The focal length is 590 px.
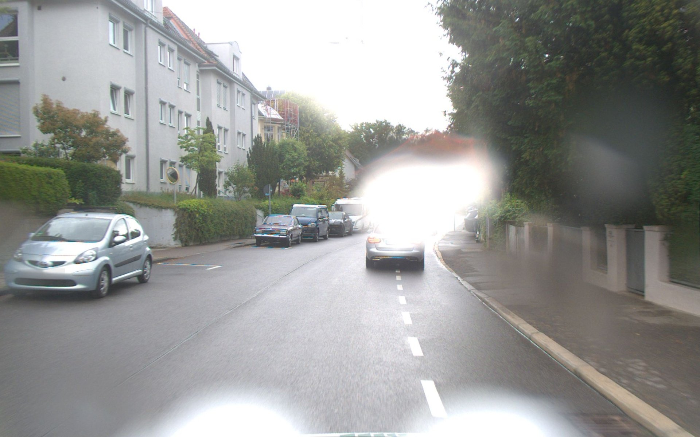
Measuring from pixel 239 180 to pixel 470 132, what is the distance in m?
23.8

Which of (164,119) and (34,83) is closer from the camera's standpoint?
(34,83)

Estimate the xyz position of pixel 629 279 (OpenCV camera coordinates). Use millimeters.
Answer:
(5203, 1167, 11185)

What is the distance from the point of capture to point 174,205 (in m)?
24.9

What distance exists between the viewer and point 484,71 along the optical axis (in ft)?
31.8

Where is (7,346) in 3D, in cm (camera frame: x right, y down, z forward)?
(-398, 143, 673)

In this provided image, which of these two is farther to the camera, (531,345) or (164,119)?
(164,119)

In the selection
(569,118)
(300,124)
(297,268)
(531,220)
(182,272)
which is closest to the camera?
(569,118)

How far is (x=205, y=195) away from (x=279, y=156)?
1117 centimetres

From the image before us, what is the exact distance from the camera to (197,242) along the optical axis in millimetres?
25856

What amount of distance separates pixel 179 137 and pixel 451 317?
25313 mm

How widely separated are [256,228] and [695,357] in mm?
29304

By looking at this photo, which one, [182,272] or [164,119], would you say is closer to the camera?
[182,272]

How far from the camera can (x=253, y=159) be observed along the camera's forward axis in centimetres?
4021

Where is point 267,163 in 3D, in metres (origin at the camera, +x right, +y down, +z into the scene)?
(-6.01, -3.33, 39.99)

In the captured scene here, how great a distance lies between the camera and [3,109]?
2474 cm

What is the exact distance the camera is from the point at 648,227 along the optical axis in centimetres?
1111

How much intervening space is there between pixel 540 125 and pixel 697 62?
2.95m

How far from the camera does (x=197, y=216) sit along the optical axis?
25.5m

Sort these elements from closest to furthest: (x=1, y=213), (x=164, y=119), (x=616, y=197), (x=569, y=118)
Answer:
(x=569, y=118)
(x=616, y=197)
(x=1, y=213)
(x=164, y=119)

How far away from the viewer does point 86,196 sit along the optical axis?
61.5ft

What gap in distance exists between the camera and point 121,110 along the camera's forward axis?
2621 centimetres

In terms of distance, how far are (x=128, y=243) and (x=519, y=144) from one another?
305 inches
